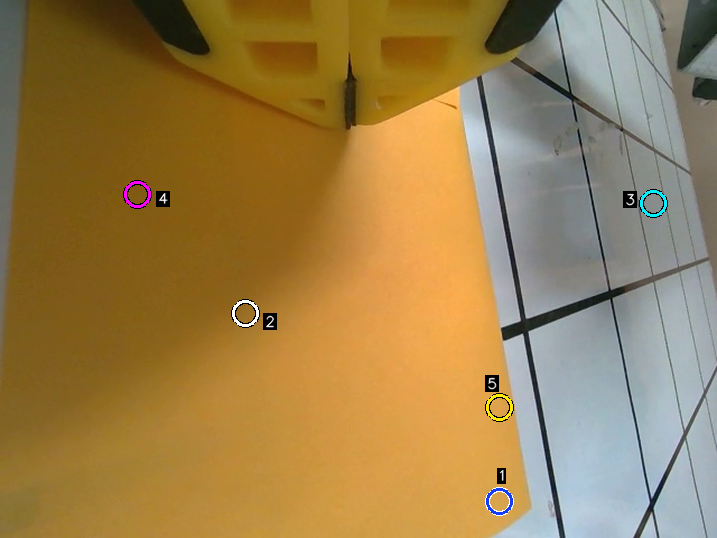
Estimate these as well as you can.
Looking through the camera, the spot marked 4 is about 2.5 in away.
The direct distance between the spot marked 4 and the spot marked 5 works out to 4.0 in.
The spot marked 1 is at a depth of 4.4 in.
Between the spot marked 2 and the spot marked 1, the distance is 3.3 in.
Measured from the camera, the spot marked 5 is 4.7 in away.
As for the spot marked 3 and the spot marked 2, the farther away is the spot marked 3.
